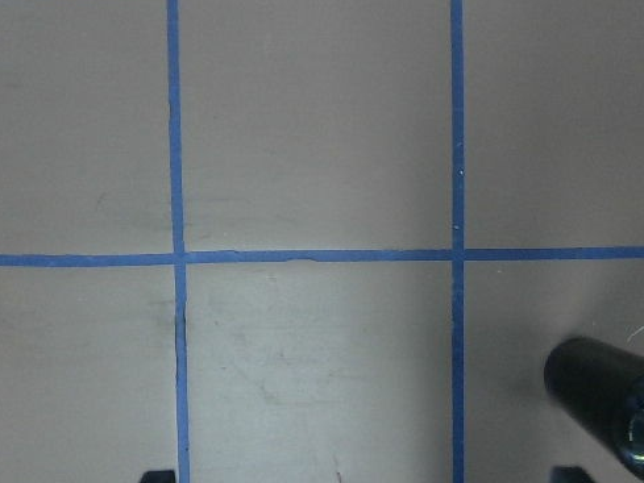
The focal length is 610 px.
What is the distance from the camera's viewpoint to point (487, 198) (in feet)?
1.68

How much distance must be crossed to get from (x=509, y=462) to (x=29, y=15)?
0.57 m

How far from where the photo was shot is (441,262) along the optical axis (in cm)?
51.6

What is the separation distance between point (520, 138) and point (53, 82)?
403 mm

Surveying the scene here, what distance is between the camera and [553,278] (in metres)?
0.51

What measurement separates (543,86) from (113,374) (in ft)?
1.45

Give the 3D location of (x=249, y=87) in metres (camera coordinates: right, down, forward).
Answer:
(-0.062, -0.131, 0.523)

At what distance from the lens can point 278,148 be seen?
52.2cm

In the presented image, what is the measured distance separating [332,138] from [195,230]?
0.14 meters

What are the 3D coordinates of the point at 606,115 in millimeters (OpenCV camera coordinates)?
(233, -104, 507)

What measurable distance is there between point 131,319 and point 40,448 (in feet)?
0.48

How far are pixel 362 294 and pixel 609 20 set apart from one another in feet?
0.99

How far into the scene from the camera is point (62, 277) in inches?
21.06

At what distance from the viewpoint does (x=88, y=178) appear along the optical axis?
1.745 ft

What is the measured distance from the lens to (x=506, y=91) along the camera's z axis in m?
0.51

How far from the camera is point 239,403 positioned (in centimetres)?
52.9

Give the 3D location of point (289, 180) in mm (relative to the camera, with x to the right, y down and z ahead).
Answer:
(-28, -52, 522)

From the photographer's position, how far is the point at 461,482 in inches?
20.43
